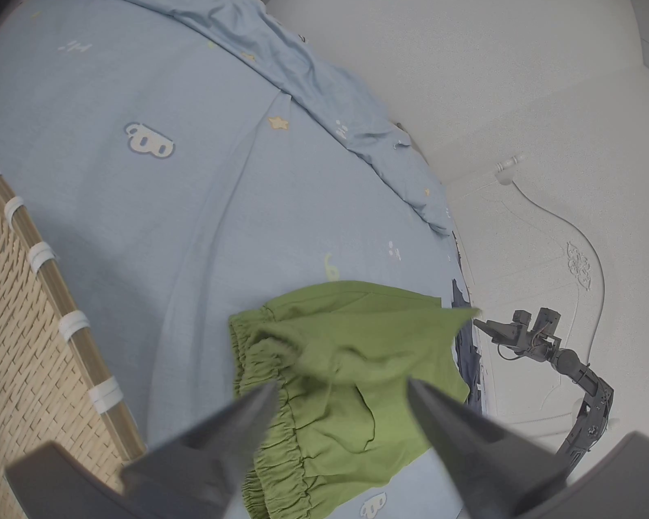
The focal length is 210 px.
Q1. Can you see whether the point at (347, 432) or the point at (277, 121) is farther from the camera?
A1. the point at (277, 121)

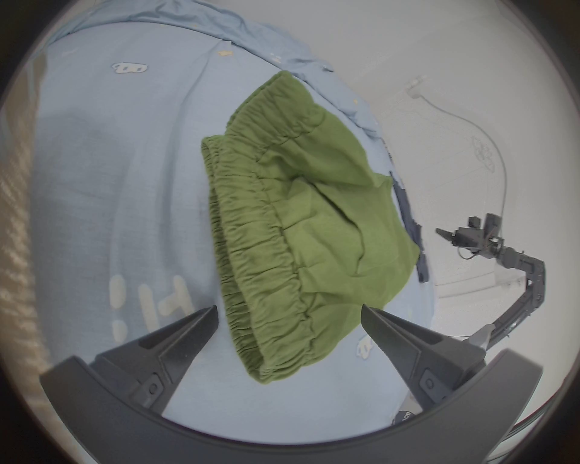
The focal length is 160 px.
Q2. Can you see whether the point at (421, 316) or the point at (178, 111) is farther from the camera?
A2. the point at (421, 316)

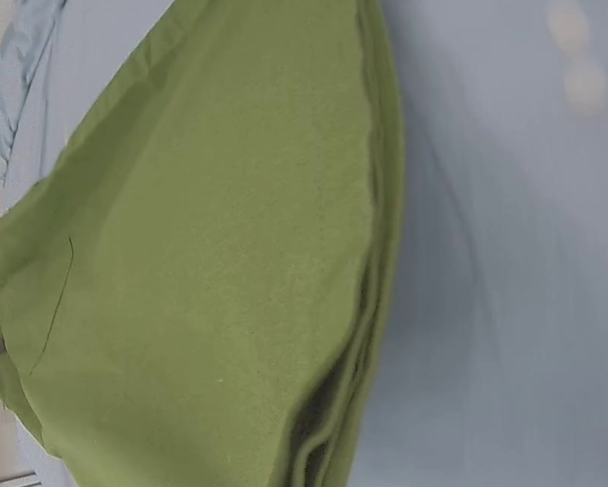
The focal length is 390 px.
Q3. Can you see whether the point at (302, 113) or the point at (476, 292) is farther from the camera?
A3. the point at (302, 113)

